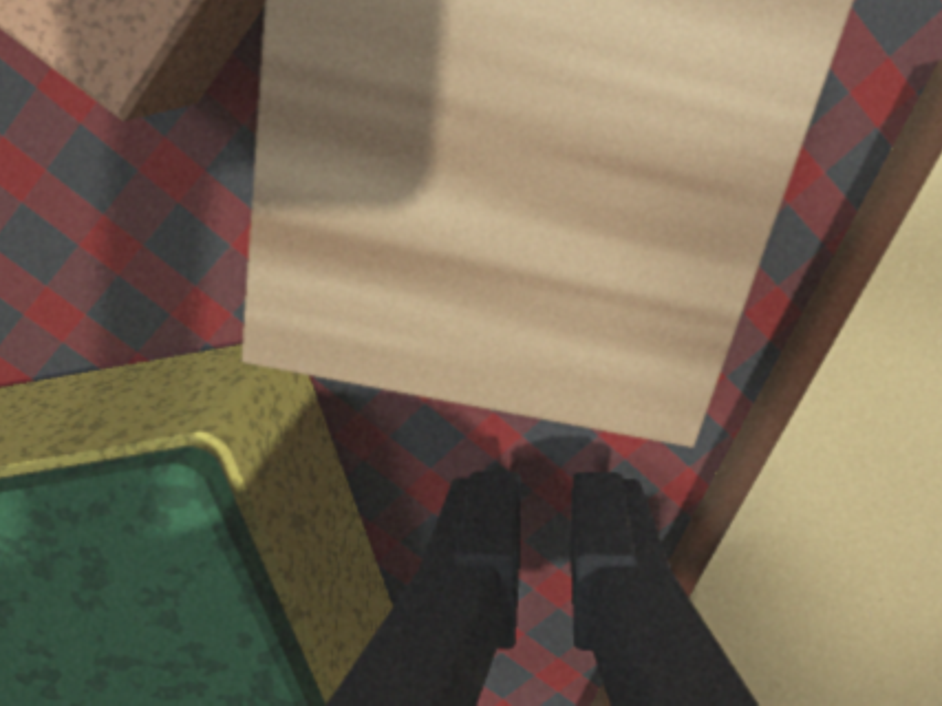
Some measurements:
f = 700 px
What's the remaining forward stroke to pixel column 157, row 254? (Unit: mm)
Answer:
12 millimeters forward.
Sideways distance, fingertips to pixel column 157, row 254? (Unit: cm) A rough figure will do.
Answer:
Around 6 centimeters left.
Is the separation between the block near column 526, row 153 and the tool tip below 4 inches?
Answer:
Yes.
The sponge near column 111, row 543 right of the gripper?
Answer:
No.
